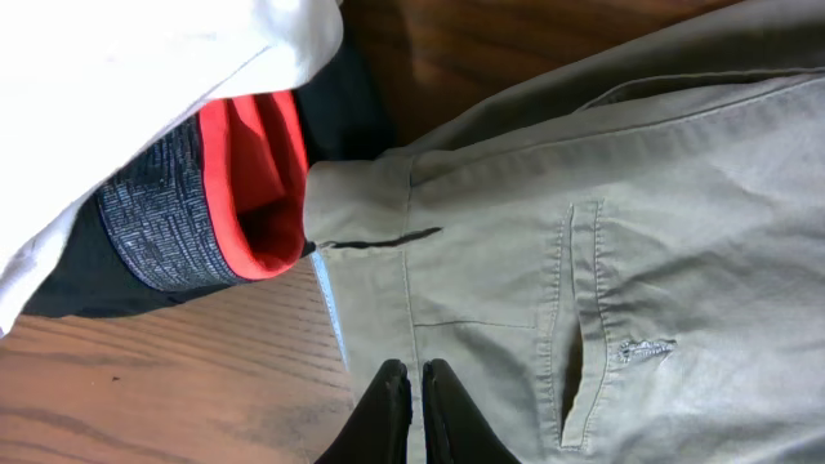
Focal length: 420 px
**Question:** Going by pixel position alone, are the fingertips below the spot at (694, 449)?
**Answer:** no

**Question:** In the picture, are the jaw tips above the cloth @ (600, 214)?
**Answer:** no

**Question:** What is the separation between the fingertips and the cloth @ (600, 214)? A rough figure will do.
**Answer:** around 158 mm

